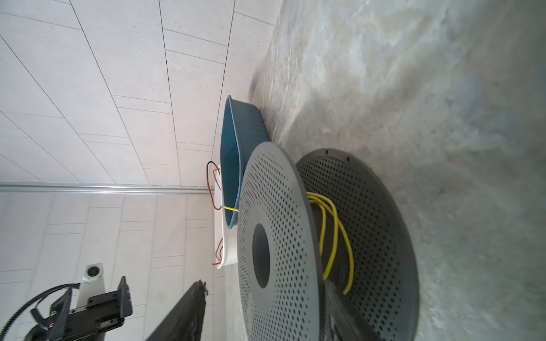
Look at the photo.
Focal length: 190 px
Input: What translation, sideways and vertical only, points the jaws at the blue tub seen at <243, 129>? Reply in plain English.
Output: Go 1.1 inches to the left and 0.8 inches up.
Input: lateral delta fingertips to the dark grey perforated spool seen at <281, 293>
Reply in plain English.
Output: Best guess: 0.6 inches to the right.
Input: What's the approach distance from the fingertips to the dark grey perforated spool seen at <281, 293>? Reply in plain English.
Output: 1.0 inches.
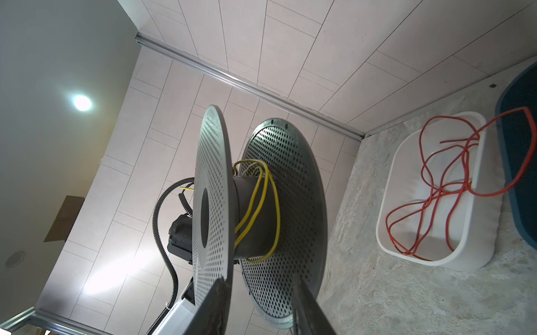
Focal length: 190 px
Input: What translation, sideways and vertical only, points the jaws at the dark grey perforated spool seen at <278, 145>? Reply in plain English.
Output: Go 0.8 inches to the right and 1.4 inches up.
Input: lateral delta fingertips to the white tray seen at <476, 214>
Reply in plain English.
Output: Best guess: 11.7 inches to the right.
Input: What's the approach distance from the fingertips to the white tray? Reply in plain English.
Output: 5.6 inches.
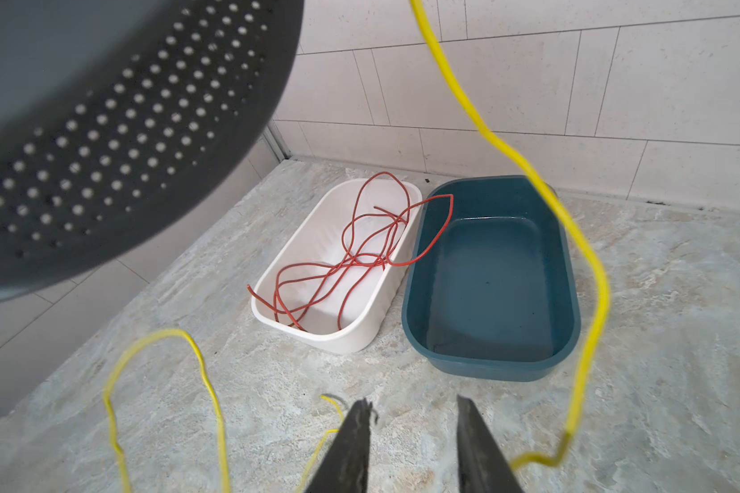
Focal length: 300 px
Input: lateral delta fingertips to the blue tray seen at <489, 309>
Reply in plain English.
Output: Best guess: 3.7 inches to the right.
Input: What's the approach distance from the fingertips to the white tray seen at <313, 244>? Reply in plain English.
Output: 13.4 inches.
